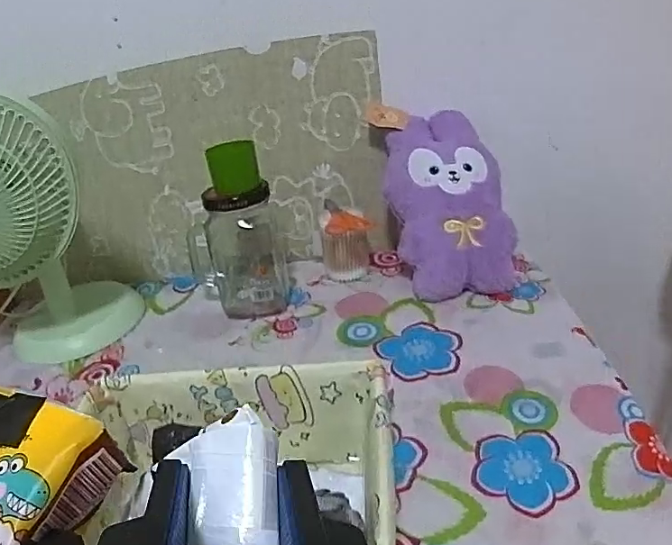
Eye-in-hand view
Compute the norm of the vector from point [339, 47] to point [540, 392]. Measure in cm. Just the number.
43.9

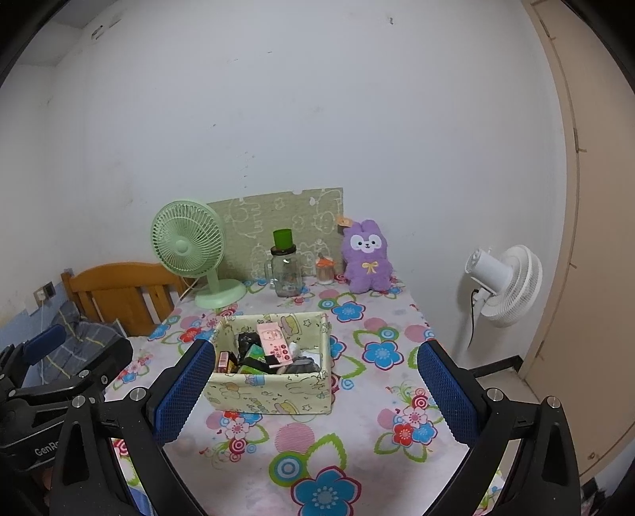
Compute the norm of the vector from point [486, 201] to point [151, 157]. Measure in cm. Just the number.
121.8

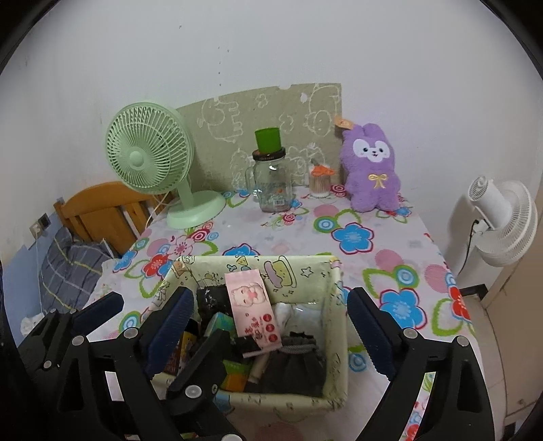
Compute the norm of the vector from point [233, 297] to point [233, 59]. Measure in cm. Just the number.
53.4

